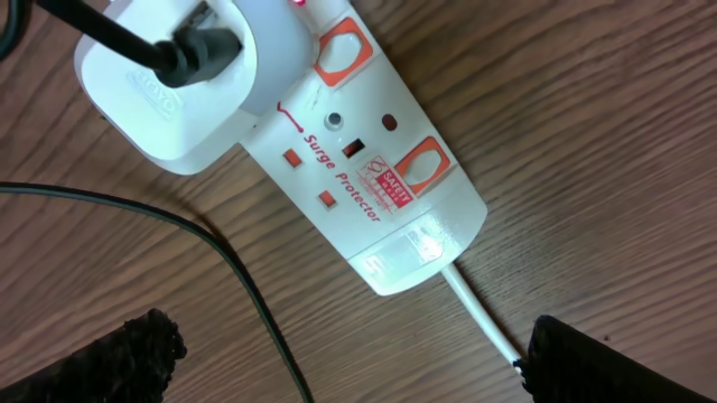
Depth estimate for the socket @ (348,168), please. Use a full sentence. Along the camera's viewing axis, the socket @ (348,168) is 14.7 cm out.
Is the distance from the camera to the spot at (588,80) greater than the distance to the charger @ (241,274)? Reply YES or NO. NO
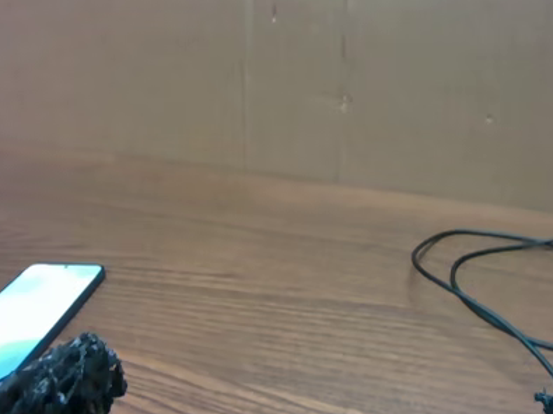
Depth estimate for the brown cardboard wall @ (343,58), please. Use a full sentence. Along the camera's viewing axis, the brown cardboard wall @ (343,58) is 58.1 cm out.
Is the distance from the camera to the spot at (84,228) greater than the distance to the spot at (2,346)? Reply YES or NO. YES
